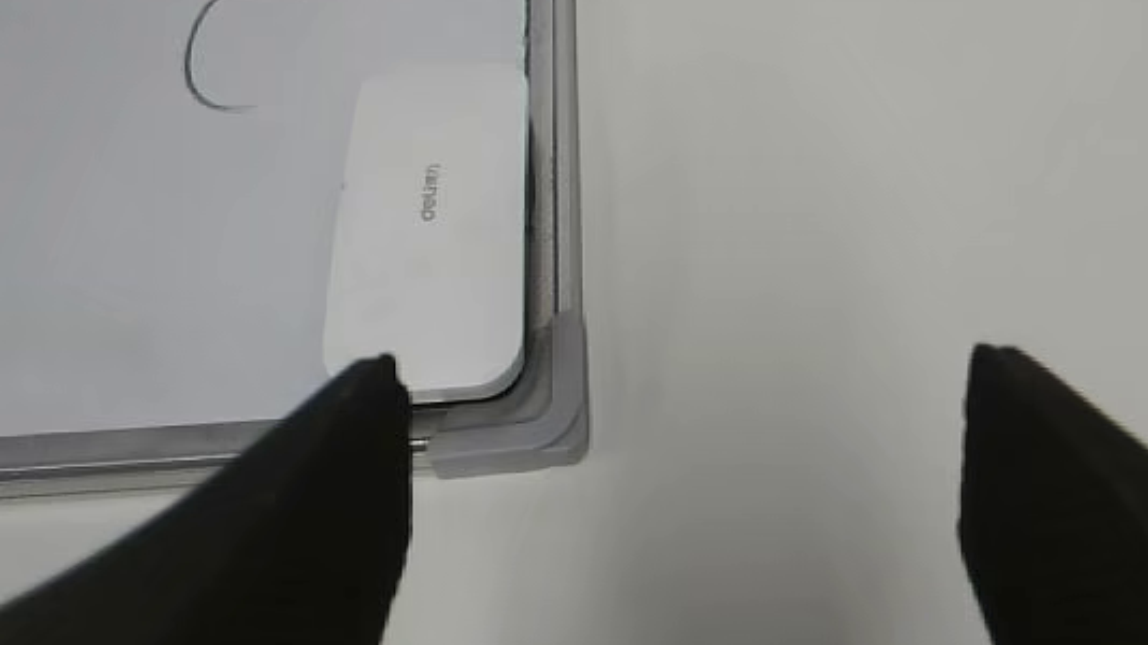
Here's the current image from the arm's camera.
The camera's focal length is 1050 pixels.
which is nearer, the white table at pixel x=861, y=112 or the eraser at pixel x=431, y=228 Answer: The eraser
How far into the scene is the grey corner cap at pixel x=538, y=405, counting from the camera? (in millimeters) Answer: 329mm
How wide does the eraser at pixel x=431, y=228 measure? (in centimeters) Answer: 5.9cm
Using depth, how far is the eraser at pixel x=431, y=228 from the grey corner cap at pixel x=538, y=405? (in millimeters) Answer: 65mm
